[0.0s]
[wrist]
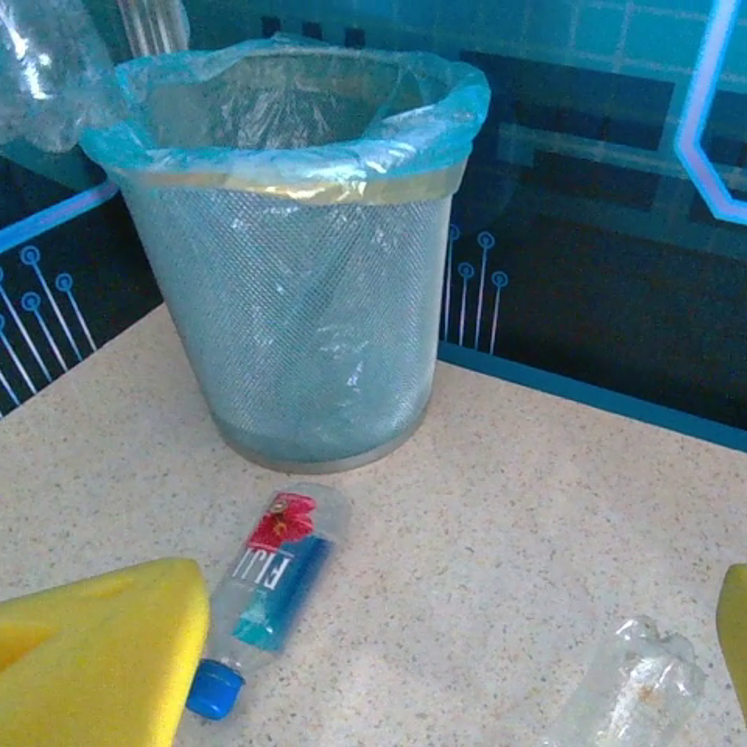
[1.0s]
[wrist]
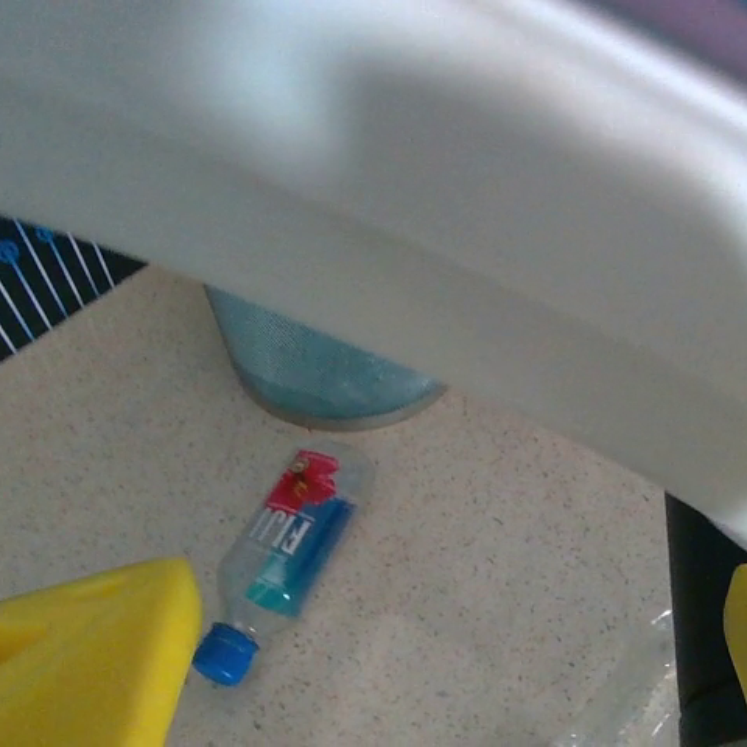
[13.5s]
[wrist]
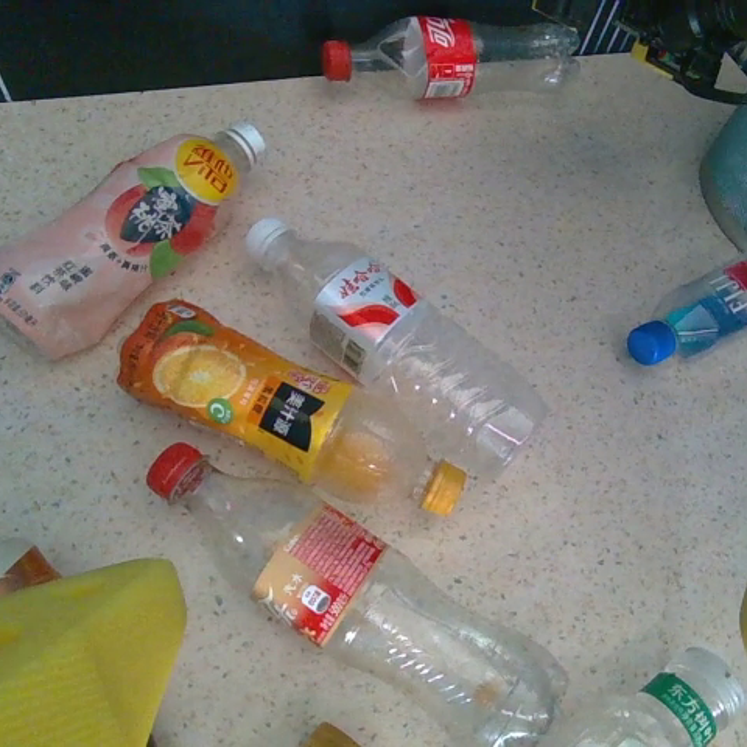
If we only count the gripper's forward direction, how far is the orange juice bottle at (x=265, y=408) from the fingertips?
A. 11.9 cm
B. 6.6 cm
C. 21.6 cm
C
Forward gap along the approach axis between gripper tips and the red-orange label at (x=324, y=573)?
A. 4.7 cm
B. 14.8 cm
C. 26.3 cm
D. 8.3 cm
B
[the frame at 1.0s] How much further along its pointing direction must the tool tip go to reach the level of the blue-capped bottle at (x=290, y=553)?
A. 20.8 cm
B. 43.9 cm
A
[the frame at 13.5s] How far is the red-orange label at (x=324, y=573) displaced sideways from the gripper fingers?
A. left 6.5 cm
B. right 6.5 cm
A
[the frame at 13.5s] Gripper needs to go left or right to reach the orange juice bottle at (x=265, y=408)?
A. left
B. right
A
